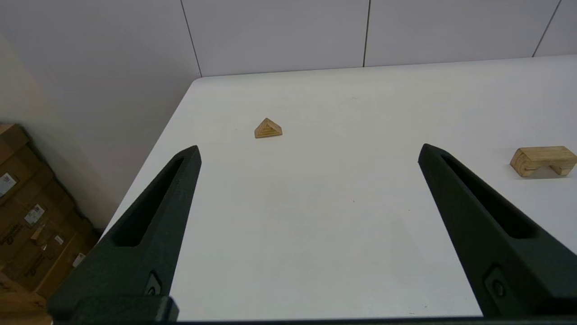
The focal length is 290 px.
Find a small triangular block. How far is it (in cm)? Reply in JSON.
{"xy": [269, 129], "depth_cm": 50.1}
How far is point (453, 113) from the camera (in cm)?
52.8
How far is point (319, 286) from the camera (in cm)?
29.8
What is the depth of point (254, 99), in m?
0.612
